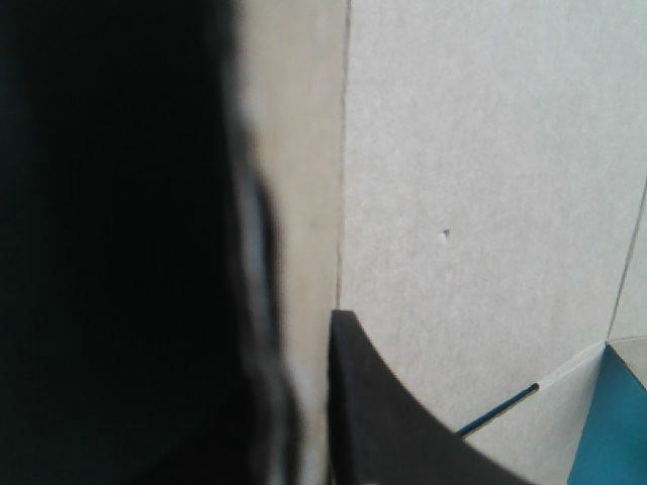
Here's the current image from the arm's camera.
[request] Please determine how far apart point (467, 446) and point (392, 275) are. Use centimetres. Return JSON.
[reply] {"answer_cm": 8.1}
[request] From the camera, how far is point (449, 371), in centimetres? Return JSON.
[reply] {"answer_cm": 18.2}
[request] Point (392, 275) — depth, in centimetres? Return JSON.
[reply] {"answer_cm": 14.7}
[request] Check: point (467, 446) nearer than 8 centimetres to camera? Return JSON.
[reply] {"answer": true}
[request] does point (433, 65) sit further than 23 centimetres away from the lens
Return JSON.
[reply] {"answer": false}
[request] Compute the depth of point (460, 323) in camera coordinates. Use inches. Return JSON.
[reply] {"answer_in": 6.9}
